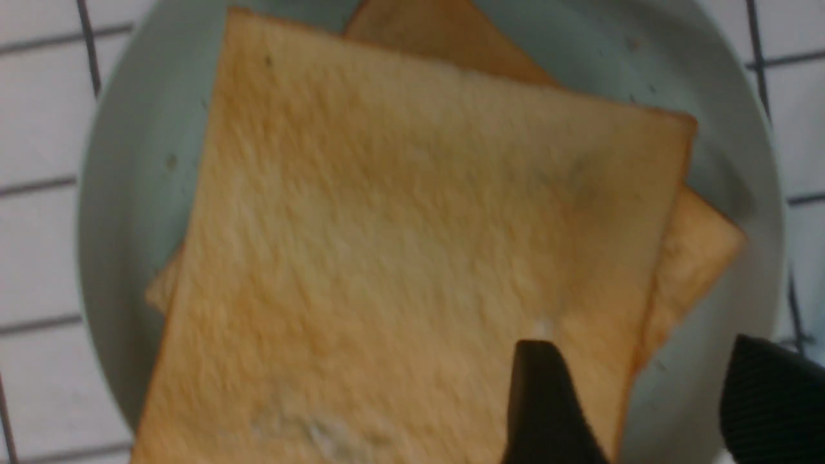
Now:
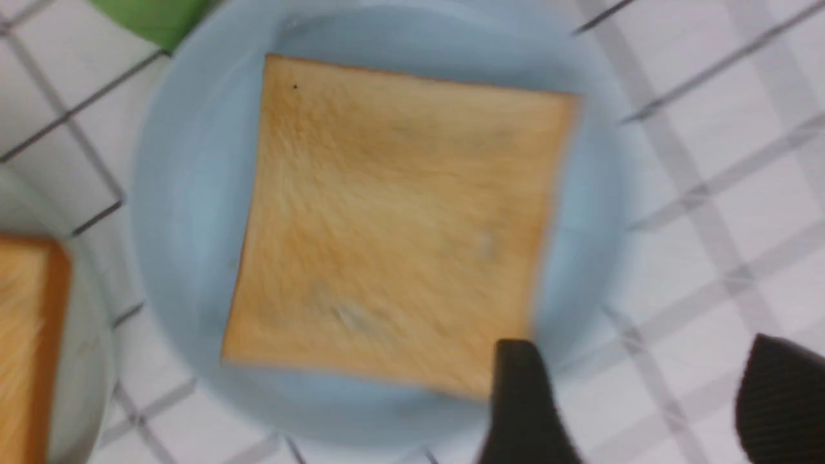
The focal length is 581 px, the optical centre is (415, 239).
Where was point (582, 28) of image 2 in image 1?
out of view
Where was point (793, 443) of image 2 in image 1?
on the gripper
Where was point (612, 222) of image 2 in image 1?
out of view
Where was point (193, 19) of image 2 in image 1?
out of view
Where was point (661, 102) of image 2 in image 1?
out of view
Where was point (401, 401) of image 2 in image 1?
out of view
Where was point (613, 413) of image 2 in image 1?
out of view
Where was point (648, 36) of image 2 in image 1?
out of view
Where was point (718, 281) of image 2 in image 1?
out of view
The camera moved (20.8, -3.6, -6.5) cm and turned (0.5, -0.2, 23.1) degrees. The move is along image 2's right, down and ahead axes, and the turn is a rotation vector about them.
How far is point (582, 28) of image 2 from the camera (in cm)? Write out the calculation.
In image 1: out of view, so can't triangulate
Estimated depth ≈ 23.7 cm
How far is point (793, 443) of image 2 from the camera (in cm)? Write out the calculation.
In image 1: it moves with the camera, so can't triangulate
Estimated depth ≈ 9.5 cm
